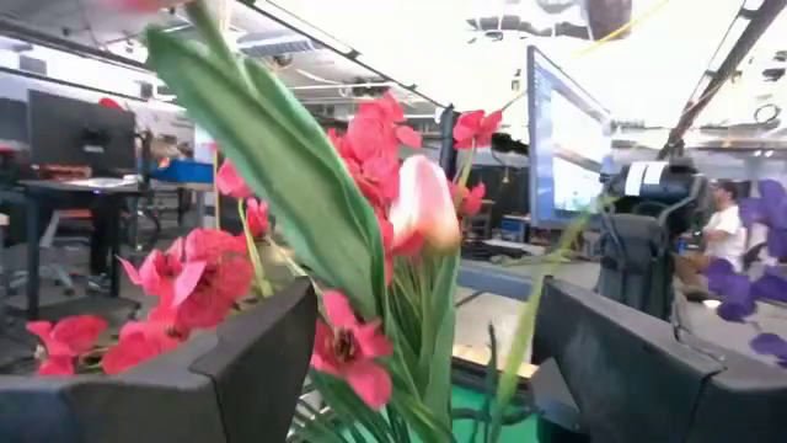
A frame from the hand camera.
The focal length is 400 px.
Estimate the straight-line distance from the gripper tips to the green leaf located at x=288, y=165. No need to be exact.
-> 2 in.
